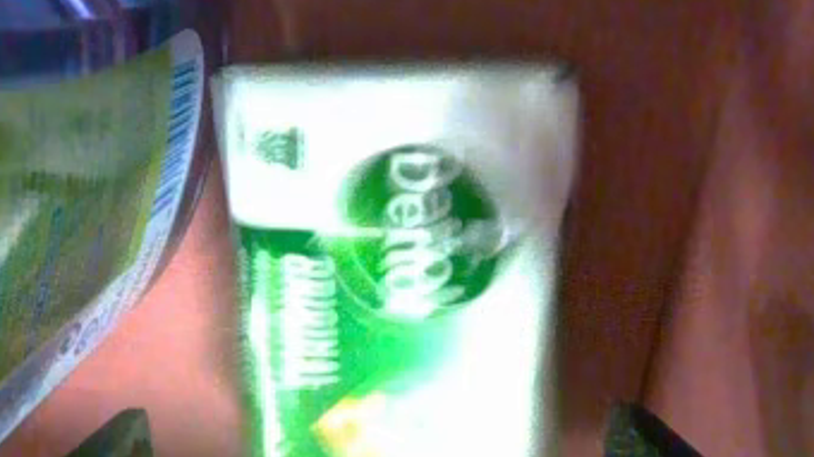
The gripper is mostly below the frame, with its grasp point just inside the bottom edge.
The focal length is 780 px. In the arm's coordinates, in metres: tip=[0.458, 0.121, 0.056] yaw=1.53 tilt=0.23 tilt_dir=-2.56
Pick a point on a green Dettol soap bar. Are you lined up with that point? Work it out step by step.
Green Dettol soap bar: pixel (396, 161)
Going straight down, the gripper lands at: (384, 341)
Offset right in the image ≈ 0.001 m
Offset up in the image ≈ 0.029 m
Image right, in the arm's axes = (cos(yaw), sin(yaw)) = (cos(1.53), sin(1.53)) = (0.041, 0.999)
Image up, in the arm's axes = (-sin(yaw), cos(yaw)) = (-0.999, 0.041)
Move = offset right × image right + offset up × image up = 0.001 × (0.041, 0.999) + 0.029 × (-0.999, 0.041) = (-0.029, 0.002) m
Goal = tip + move = (0.458, 0.121) + (-0.029, 0.002) = (0.429, 0.123) m
Distance to move = √((-0.029)² + 0.002²) = 0.029 m
Lined up (within 0.02 m)? 0.029 ≥ 0.02, so no
